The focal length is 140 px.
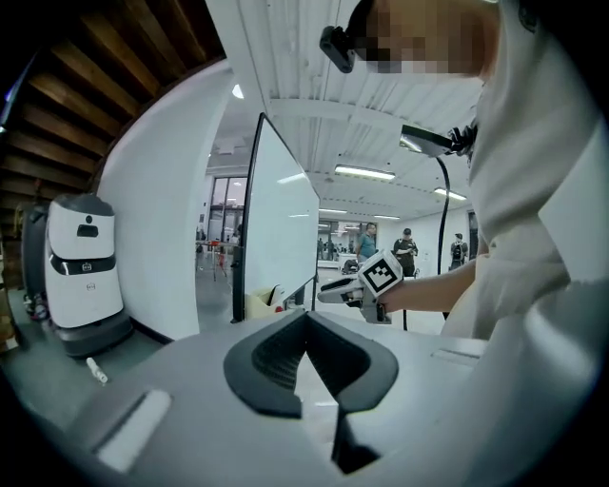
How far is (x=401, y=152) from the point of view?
2.114m

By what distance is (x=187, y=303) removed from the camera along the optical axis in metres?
0.745

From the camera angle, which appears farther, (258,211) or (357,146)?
(357,146)

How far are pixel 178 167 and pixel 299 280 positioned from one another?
3.832 feet

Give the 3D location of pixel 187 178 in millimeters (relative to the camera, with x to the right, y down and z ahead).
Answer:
(-747, -403, 730)

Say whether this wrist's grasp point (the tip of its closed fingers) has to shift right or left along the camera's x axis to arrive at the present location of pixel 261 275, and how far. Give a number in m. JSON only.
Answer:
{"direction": "left", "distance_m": 0.188}

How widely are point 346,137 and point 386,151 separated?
0.846 meters

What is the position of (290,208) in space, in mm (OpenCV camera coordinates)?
(-82, -195, 852)

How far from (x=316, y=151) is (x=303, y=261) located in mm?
2408

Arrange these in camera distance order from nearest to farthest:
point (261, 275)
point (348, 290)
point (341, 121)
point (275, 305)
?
point (348, 290), point (275, 305), point (261, 275), point (341, 121)

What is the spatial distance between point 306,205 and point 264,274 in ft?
2.444

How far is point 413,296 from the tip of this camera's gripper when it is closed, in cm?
27.5

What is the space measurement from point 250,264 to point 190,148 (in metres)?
0.950

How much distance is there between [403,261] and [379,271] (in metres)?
3.565

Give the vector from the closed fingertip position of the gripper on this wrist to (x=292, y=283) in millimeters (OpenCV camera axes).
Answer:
(-86, 235, 825)

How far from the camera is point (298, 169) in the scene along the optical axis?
92.6 cm

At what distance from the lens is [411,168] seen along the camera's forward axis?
2.529 meters

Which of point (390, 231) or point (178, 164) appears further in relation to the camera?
point (390, 231)

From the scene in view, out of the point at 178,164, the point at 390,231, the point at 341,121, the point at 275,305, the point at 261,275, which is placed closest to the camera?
the point at 275,305

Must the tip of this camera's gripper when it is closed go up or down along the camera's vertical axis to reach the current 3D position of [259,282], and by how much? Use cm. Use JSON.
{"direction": "down", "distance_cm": 11.7}

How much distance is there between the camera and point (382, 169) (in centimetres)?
284.3

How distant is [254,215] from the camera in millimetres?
518

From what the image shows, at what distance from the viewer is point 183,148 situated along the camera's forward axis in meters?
0.700

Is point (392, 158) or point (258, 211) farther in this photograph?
point (392, 158)

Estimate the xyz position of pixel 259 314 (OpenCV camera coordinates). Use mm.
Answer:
(-158, 259, 461)

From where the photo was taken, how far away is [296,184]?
912 millimetres

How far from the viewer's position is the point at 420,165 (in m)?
2.306
